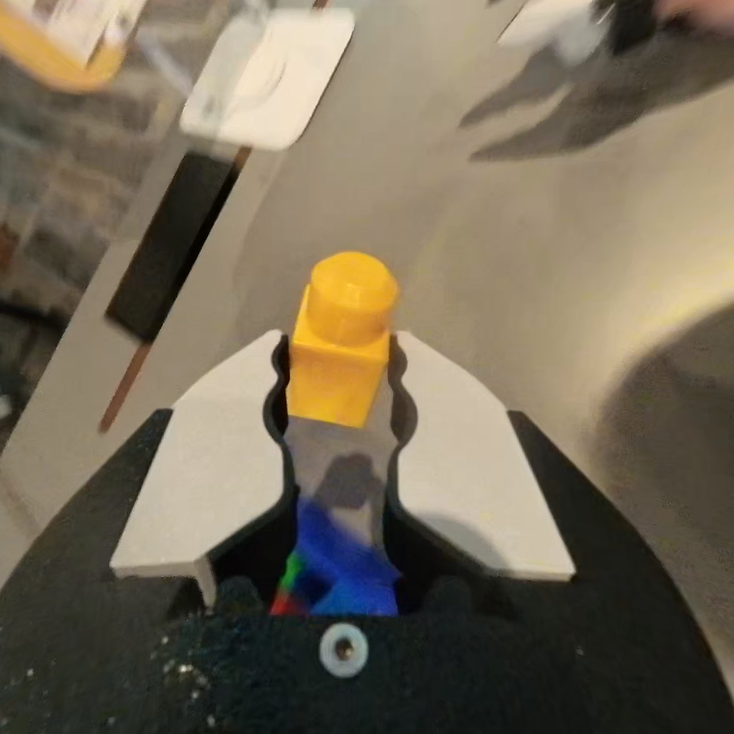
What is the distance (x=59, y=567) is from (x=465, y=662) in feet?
0.194

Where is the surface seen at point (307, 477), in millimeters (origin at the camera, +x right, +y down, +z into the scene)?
(-57, 101, 369)

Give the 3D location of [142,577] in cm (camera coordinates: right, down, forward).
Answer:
(-3.4, 3.2, 5.9)

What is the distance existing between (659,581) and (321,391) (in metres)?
0.097

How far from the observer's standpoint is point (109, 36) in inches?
13.64

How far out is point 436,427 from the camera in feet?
0.296

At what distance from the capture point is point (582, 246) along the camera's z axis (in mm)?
326

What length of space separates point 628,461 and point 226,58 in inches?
25.29

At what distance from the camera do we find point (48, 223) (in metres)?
1.916

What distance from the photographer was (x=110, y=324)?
518 millimetres

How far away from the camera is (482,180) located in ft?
1.205

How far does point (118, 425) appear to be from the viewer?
472 mm

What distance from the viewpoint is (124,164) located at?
1.770 metres

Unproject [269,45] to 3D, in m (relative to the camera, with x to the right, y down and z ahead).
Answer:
(-0.124, -0.396, 0.497)

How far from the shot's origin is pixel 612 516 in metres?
0.074
